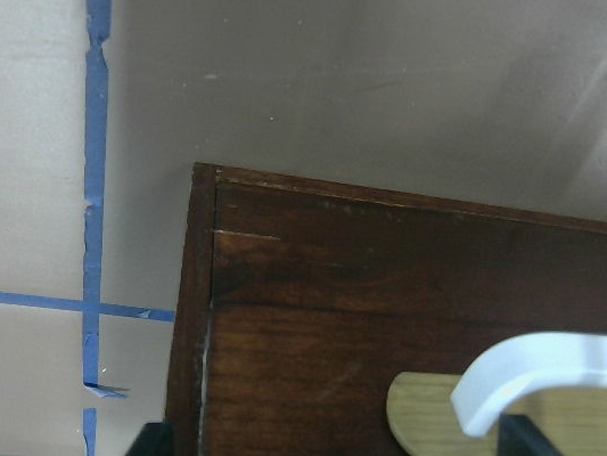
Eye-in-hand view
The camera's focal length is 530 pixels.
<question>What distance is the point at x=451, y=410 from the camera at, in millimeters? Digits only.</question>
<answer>186</answer>
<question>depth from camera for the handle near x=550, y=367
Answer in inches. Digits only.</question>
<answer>6.6</answer>
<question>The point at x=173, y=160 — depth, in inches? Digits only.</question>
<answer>10.7</answer>
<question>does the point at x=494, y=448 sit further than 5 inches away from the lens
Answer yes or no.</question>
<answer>yes</answer>
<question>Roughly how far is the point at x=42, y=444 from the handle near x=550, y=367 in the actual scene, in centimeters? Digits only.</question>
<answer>35.0</answer>
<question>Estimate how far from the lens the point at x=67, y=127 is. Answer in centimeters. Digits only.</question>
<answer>25.6</answer>
